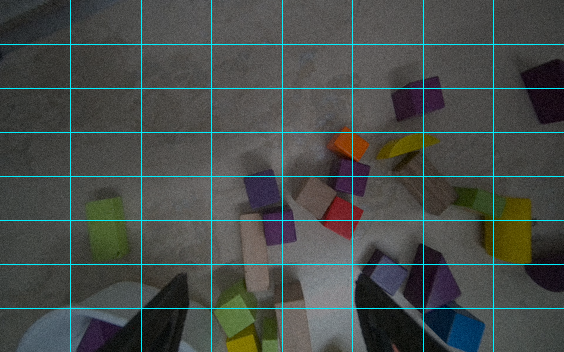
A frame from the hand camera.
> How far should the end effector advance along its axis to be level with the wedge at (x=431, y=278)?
around 6.1 centimetres
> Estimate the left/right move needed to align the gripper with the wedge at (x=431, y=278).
right: 15.1 centimetres
